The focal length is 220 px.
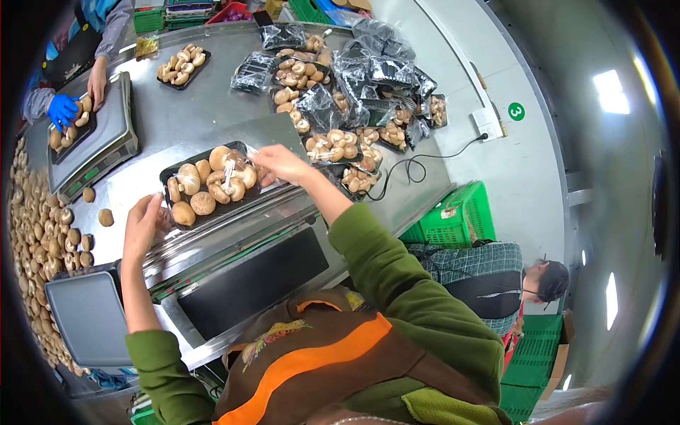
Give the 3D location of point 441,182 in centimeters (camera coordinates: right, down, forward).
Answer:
(60.6, -13.6, 117.7)

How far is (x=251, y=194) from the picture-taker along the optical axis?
413mm

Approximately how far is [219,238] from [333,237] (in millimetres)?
234

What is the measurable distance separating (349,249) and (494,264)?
1.888 ft

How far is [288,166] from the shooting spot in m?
0.41

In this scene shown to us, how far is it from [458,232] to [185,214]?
3.354 ft

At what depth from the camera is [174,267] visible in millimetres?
323

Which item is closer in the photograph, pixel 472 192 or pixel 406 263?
pixel 406 263

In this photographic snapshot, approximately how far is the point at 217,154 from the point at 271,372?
0.37 meters

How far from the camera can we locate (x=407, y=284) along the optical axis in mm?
309

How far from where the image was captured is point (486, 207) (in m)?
1.09

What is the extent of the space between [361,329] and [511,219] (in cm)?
126.8

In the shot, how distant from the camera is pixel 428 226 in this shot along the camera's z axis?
1.04 meters

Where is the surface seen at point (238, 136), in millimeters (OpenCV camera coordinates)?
(-224, -155, 436)

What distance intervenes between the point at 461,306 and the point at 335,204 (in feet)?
0.94

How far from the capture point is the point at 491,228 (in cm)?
110.0

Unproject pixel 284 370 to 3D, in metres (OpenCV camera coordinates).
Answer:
(-0.054, 0.165, 0.167)

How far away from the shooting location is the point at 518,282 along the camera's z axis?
0.53 m

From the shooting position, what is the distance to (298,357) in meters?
0.18
